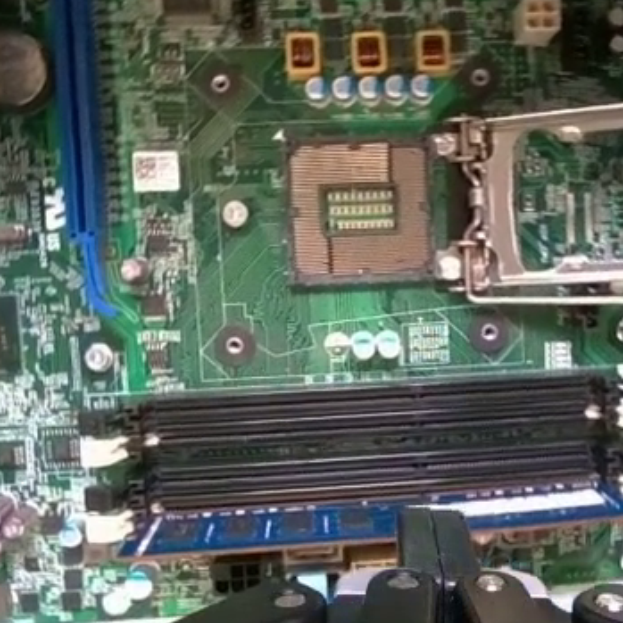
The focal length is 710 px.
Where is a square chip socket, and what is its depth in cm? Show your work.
Pixel: (365, 207)
Opposite edges: (356, 142), (363, 283)
Size in pixels = sqrt((363 - 356)**2 + (283 - 142)**2) = 141 px
Real size ~ 4.0 cm
Depth = focal length * real size / size in pixels = 710 * 4.0 / 141 = 20.1 cm
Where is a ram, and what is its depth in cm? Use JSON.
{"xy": [381, 520], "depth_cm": 19.5}
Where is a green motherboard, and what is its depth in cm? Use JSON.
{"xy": [254, 322], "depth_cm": 20.5}
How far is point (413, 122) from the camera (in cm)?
20.4
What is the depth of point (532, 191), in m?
0.209
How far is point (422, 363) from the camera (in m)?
0.210
